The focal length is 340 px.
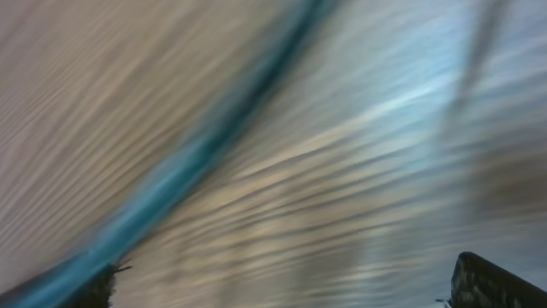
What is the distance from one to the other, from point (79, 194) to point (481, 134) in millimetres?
276

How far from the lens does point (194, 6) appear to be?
0.678ft

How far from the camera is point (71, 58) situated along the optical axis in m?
0.27

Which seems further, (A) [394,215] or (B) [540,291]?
(A) [394,215]

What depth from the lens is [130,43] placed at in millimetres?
237

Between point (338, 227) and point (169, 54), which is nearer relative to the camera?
point (338, 227)

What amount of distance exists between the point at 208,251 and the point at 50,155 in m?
0.18

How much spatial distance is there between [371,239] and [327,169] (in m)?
0.04

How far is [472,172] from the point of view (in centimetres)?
13.8

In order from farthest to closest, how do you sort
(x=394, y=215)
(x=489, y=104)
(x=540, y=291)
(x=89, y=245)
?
(x=89, y=245) → (x=394, y=215) → (x=489, y=104) → (x=540, y=291)

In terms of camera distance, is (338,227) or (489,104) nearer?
(489,104)

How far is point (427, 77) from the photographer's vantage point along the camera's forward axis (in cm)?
14.4

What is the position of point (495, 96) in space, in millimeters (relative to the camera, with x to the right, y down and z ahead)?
(89, -23, 132)

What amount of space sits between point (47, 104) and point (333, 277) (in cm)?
26.8

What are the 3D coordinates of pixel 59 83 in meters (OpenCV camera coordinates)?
(-0.173, -0.057, 0.281)

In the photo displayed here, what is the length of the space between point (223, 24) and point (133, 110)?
0.09m

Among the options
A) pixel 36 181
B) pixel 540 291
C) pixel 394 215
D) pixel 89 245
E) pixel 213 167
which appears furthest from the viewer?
pixel 36 181

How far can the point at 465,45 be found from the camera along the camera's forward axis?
0.14 meters

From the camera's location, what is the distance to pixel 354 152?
16.2cm

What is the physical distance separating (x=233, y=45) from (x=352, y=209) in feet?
0.36

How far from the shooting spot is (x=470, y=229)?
14.0 centimetres

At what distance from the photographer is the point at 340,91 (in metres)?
0.16

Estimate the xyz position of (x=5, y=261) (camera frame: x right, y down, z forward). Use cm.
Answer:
(-25.2, 10.1, 33.5)
